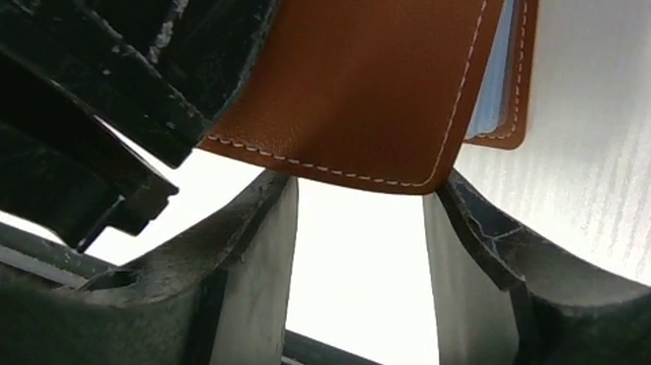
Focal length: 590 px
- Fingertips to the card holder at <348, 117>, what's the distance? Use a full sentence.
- The card holder at <348, 117> sits 4.0cm from the gripper's fingertips.
